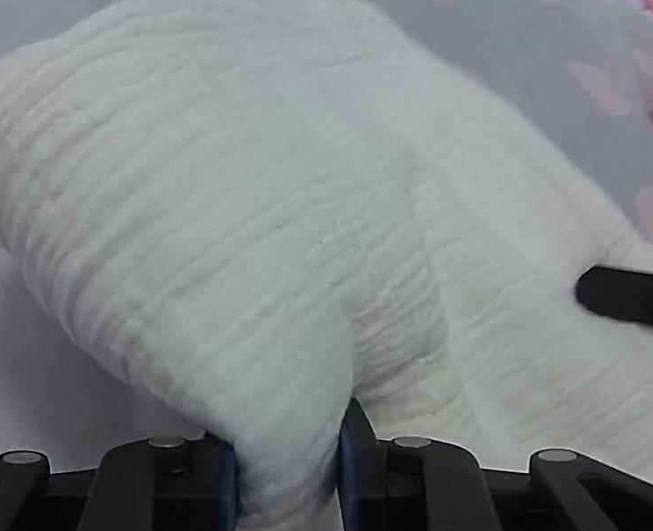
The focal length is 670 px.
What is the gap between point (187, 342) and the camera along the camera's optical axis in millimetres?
113

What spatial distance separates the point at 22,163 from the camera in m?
0.12

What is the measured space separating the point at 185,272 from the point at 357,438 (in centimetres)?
4.2

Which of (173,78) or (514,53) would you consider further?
(514,53)

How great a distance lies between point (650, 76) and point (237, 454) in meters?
0.67

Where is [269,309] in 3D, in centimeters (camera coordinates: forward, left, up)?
(11.8, 1.0, -0.8)

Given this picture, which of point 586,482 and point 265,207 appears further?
point 265,207

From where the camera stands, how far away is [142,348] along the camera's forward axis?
0.11 metres

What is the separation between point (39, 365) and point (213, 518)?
0.454ft

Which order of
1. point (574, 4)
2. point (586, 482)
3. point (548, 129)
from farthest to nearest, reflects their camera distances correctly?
point (574, 4), point (548, 129), point (586, 482)

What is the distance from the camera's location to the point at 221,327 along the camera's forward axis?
114 mm

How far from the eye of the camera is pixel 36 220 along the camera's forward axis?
4.58 inches

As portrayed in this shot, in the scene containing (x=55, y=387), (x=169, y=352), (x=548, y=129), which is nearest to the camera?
(x=169, y=352)

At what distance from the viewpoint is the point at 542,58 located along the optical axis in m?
0.51

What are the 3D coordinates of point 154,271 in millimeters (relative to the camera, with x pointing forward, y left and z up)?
(115, 30, -1)

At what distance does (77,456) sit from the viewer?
19.9cm

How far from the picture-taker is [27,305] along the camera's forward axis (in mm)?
217

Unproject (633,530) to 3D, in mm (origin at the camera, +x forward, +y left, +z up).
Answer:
(79, -42, -36)

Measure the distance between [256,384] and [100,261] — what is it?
3.6 cm

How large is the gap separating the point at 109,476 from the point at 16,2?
0.918ft

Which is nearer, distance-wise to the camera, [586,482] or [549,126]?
[586,482]

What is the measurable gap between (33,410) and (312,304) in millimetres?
127

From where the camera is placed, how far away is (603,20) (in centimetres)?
64.9
